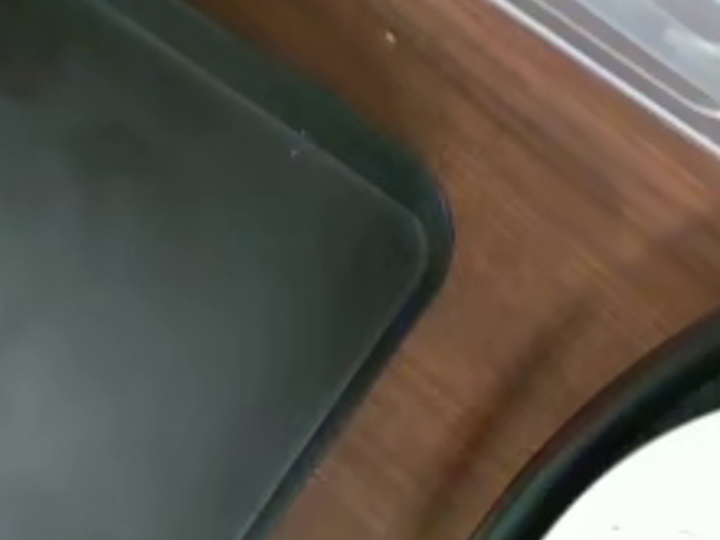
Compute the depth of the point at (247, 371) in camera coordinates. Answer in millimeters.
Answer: 298 mm
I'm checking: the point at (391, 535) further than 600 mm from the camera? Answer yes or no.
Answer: no
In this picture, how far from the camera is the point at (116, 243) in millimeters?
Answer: 306 mm
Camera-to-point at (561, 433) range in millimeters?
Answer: 271 mm
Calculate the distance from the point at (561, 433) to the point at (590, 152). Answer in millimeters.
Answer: 78 mm
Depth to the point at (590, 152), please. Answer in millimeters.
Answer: 290 mm
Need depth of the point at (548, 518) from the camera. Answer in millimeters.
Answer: 273 mm
